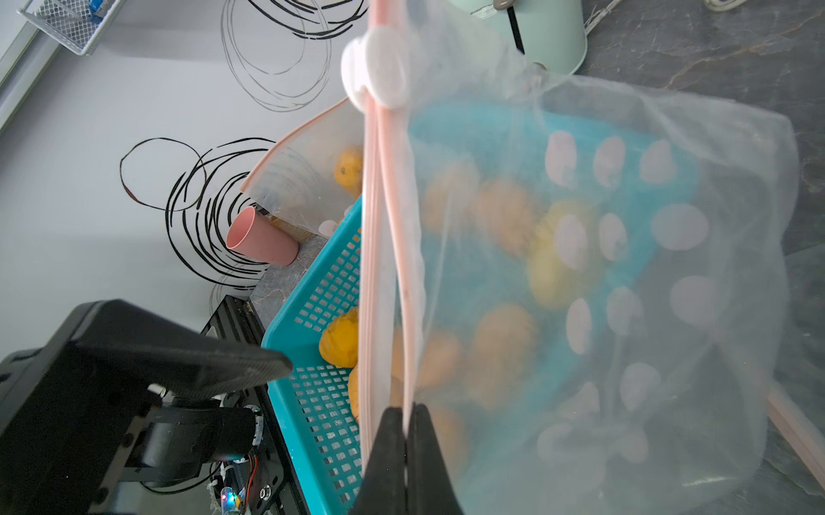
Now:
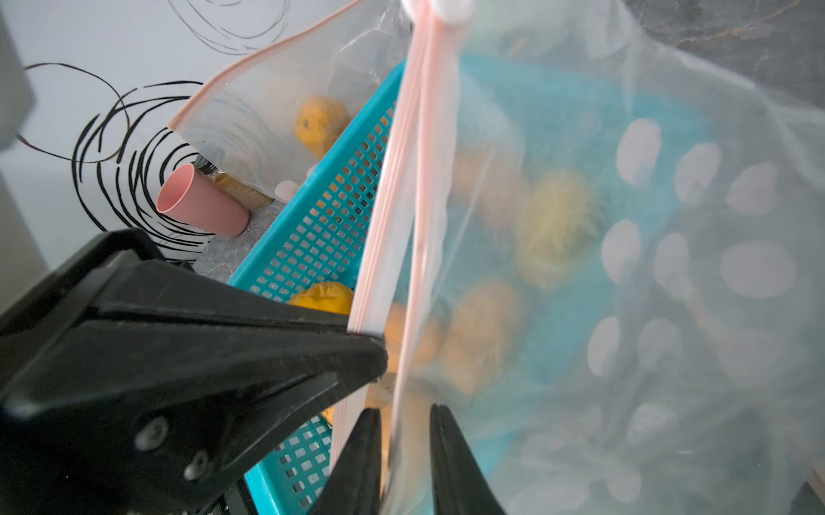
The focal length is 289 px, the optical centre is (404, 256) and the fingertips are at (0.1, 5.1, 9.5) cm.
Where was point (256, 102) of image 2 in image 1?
[303, 162]
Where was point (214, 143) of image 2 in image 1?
[271, 196]
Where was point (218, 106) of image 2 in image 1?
[273, 169]
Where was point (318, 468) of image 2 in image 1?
[350, 459]
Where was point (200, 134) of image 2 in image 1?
[261, 192]
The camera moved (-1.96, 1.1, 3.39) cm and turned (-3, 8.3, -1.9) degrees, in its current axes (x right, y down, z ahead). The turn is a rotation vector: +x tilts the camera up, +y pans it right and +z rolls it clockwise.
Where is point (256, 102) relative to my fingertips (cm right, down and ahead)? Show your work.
Same point in image 1: (303, 162)
Lens distortion: small, but non-square pixels can throw off triangulation
Depth ≈ 25.1 cm
Right of the camera ≈ -12.9 cm
Down from the camera ≈ -12.5 cm
From the fingertips = (right, down, depth) - fingertips = (-12.9, -12.5, 25.1) - (0.1, 5.1, 9.5) = (-13.0, -17.6, 15.6) cm
Between the fingers? no
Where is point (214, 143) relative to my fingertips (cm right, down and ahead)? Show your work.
Same point in image 1: (271, 196)
Lens distortion: small
Without the rotation = (271, 196) rotated by (3, -8.3, 1.9) degrees = (217, 169)
Shift in y = 169 - 143 = 26 px
Pixels from centre = 169 - 256 = -87 px
Depth = (focal length × move down - pixels from centre × move ahead) / shift = (289 × 1.1 - (-87) × 3.39) / 26 = (317.9 - (-294.93)) / 26 = 612.83 / 26 = 23.6 cm
Right of the camera ≈ -15.6 cm
Down from the camera ≈ -8.7 cm
From the fingertips = (right, down, depth) - fingertips = (-15.6, -8.7, 23.6) - (0.1, 5.1, 9.5) = (-15.7, -13.8, 14.1) cm
Between the fingers? no
